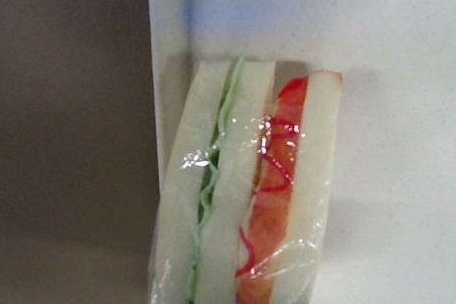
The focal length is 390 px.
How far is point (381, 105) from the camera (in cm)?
15.1
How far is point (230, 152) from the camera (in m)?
0.115
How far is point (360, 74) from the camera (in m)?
0.145
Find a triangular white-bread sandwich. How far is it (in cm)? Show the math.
Location: (241, 217)
Edge pixels: (156, 227), (320, 250)
Span in the image = sqrt((320 - 156)^2 + (250 - 227)^2) = 166 px
Physical span ≈ 4.8 cm
Distance = focal length * physical span / span in the image = 390 * 4.8 / 166 = 11.3 cm
